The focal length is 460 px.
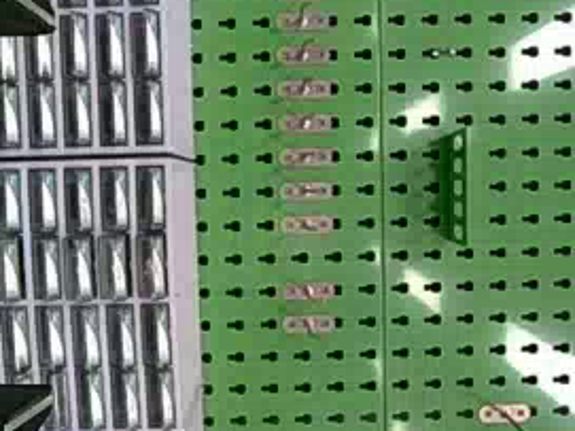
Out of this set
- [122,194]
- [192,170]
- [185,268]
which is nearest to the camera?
[122,194]

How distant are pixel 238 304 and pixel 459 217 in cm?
34.1

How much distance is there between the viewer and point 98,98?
1.706 feet

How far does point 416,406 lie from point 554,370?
21.7 cm

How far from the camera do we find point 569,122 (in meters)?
0.685

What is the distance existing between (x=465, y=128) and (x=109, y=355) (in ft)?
1.754

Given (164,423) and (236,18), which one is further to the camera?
(236,18)

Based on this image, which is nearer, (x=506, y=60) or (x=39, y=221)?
(x=39, y=221)

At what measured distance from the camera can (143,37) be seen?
1.713ft

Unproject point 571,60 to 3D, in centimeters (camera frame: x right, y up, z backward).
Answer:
(42.1, 23.0, -67.7)

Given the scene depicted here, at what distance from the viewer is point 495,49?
0.678 metres

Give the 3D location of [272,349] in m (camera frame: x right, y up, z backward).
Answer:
(-0.023, -0.201, -0.692)

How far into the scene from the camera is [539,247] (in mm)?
691

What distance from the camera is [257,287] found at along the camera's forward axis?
687 mm

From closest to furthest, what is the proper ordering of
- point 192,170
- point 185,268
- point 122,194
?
point 122,194 → point 185,268 → point 192,170

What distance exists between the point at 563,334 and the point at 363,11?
571mm

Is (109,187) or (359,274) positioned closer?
(109,187)

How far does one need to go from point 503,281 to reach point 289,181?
14.04 inches

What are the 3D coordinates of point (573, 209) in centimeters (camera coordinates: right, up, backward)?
(42.9, 1.0, -68.9)

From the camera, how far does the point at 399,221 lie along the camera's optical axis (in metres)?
0.703

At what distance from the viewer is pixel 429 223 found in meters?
0.694

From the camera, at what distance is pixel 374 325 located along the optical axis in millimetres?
698
